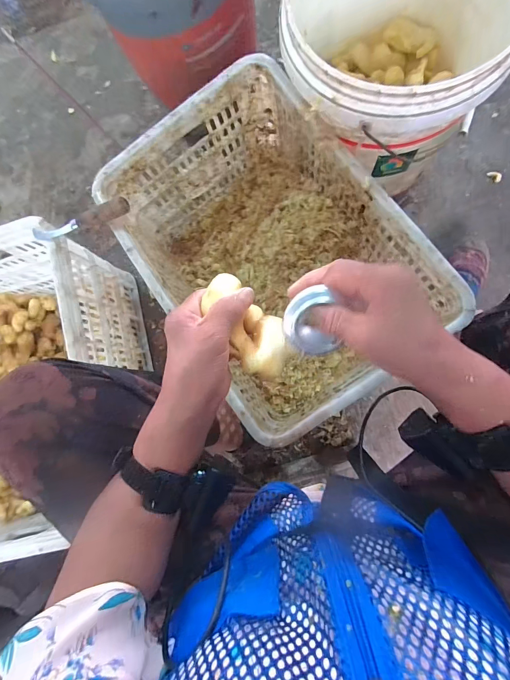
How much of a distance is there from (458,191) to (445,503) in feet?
2.240

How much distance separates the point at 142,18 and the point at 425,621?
87.5cm

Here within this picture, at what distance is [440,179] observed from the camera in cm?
72.4

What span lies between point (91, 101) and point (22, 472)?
0.960m

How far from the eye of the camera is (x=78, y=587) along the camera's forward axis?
0.911 feet

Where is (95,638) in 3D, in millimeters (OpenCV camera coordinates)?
(-125, 232, 251)

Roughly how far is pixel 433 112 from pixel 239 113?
32.3 cm

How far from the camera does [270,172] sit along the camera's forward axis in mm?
669

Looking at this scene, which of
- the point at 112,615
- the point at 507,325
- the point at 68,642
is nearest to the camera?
the point at 68,642

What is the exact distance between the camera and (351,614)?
0.208 m

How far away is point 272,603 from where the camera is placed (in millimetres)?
246

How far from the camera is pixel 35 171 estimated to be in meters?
0.868

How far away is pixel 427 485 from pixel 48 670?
0.374 meters

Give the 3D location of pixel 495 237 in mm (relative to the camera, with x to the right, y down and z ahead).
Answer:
(538, -229, 719)

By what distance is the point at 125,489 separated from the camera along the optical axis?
292mm

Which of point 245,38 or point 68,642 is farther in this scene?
point 245,38

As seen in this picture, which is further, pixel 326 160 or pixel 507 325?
pixel 326 160

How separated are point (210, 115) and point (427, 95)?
333 mm

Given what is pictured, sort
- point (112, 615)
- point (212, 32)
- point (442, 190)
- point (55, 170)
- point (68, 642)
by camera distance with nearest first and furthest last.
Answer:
point (68, 642) → point (112, 615) → point (212, 32) → point (442, 190) → point (55, 170)

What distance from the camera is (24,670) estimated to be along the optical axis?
0.239 metres

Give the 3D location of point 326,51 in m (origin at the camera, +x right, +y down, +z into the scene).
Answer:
(0.123, -0.497, 0.554)

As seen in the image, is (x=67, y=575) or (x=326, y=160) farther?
(x=326, y=160)

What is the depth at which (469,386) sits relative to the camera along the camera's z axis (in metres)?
0.232
